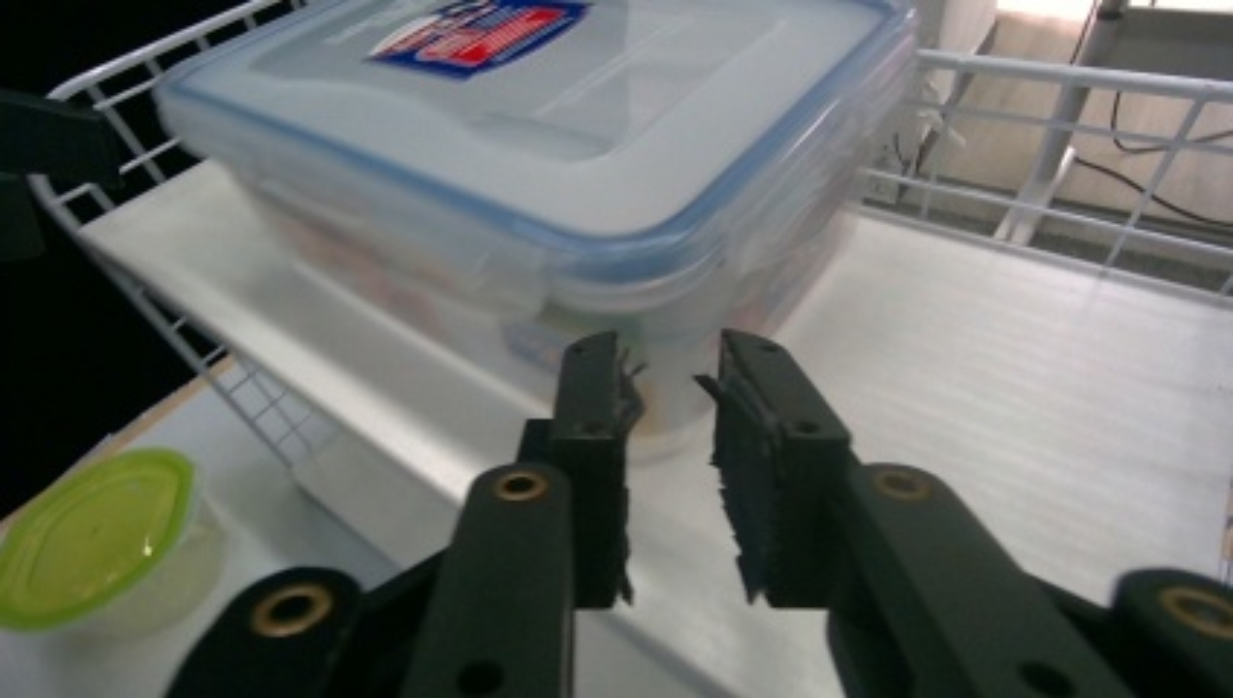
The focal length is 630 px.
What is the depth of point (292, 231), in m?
0.196
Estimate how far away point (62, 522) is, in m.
0.352
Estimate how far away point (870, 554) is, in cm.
6.1
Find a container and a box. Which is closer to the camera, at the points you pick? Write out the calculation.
Container: at (114, 542), depth ≈ 34.0 cm
Box: at (524, 196), depth ≈ 13.0 cm
Comparison: 13.0 < 34.0
Closer to the camera: box
